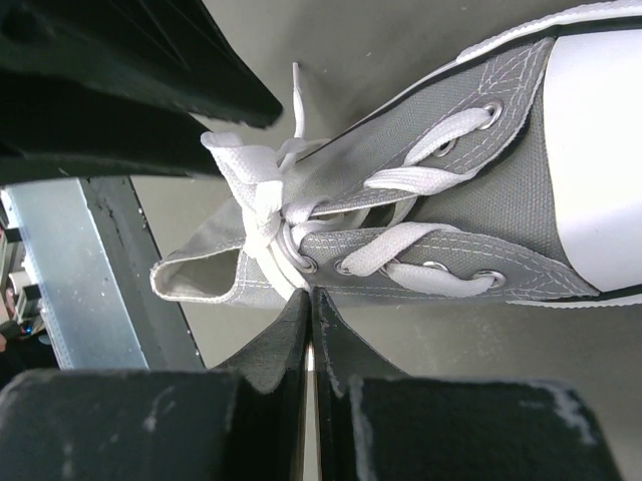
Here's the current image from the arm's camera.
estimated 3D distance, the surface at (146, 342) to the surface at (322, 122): 344 mm.
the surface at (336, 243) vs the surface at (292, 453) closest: The surface at (292, 453).
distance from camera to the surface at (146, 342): 434 mm.
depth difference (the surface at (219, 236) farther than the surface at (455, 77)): 83 mm.
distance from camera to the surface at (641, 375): 137 mm.
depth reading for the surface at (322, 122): 210 mm.
